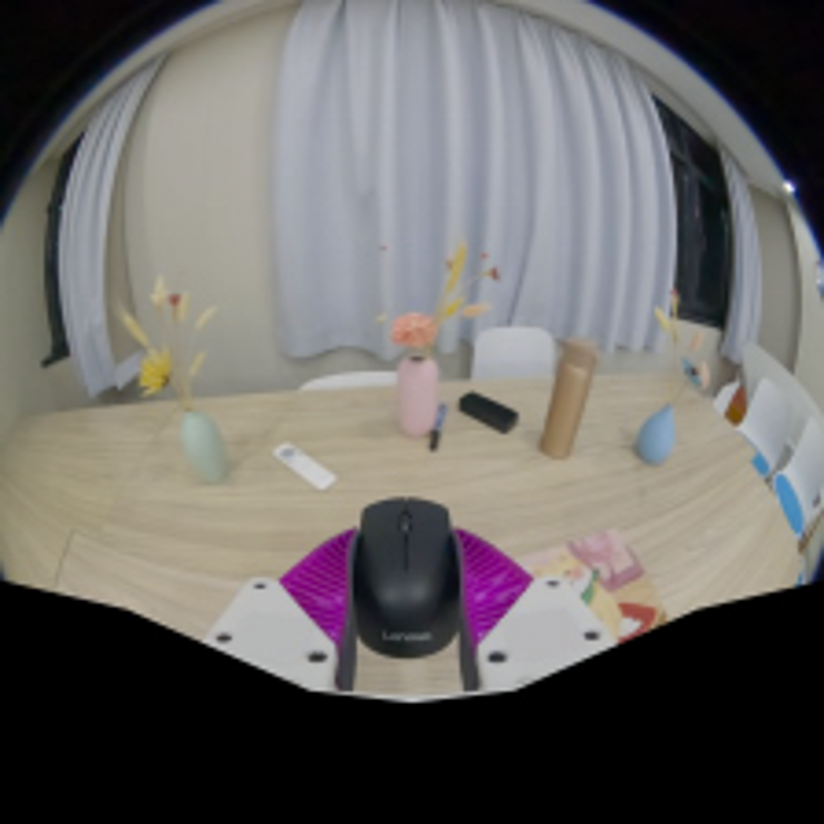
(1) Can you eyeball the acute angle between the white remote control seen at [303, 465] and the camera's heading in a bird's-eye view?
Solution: roughly 52 deg
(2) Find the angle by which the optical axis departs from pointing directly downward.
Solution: roughly 58 deg
